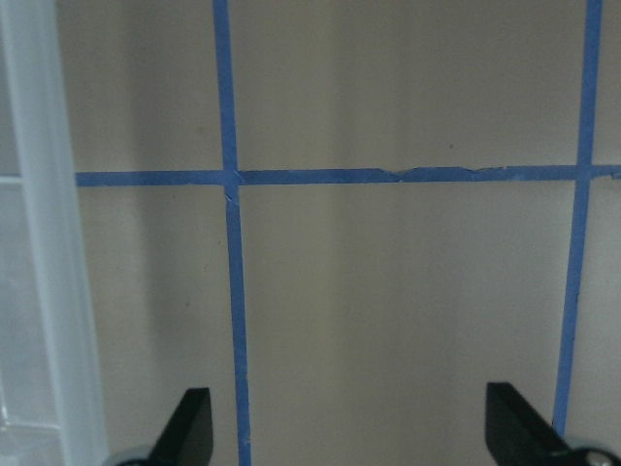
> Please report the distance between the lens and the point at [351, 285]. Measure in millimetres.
325mm.
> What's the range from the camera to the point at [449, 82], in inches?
11.6in.
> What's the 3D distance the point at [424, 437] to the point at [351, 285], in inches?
5.3in.
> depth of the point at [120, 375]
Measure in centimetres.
34.6cm.
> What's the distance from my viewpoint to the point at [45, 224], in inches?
8.8in.
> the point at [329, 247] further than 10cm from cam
Yes.
